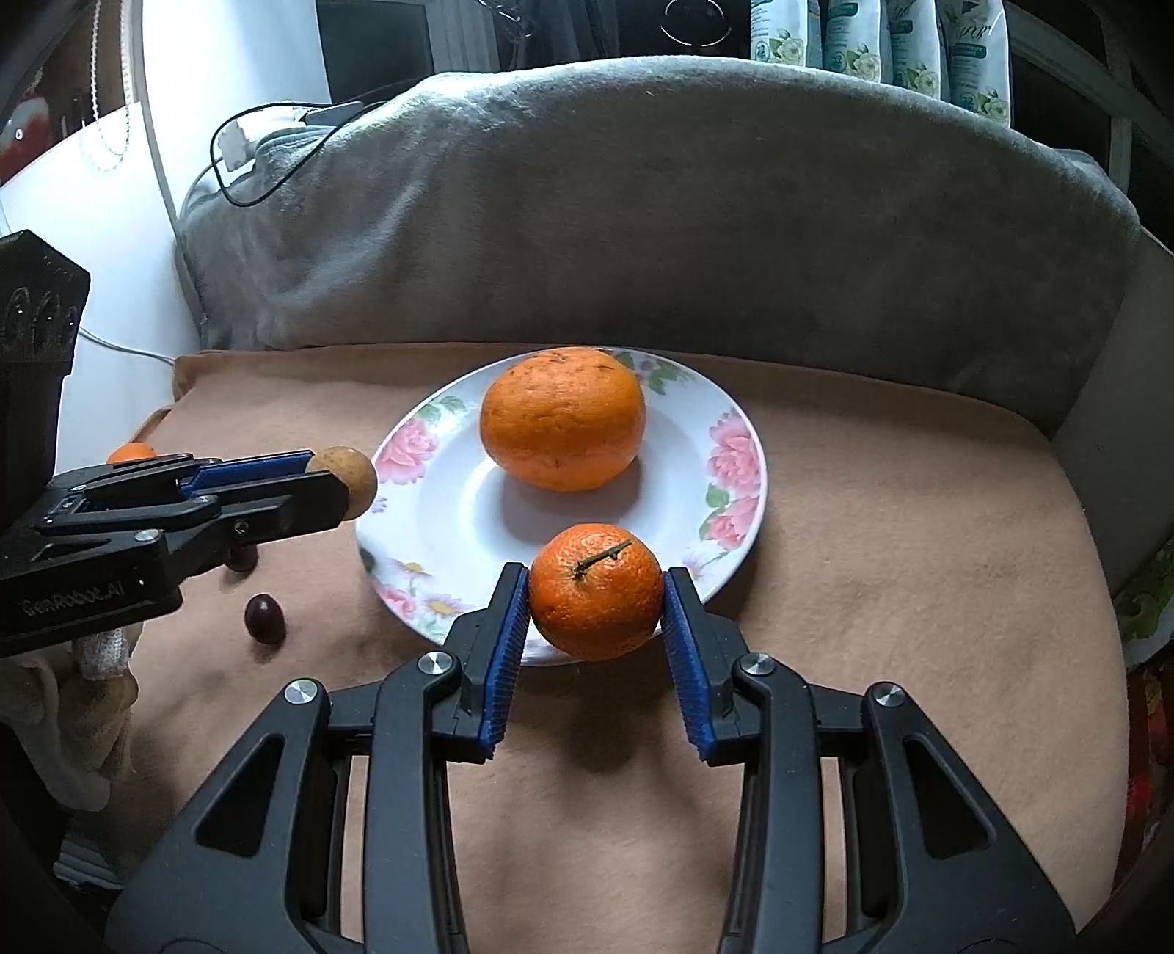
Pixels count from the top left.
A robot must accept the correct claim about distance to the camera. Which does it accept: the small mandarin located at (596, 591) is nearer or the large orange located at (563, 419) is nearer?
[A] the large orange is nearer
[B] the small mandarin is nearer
B
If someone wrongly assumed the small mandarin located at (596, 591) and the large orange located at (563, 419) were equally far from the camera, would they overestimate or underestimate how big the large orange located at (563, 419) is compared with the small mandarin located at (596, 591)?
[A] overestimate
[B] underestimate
B
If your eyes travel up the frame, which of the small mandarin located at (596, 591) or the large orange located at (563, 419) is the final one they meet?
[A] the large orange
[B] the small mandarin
A
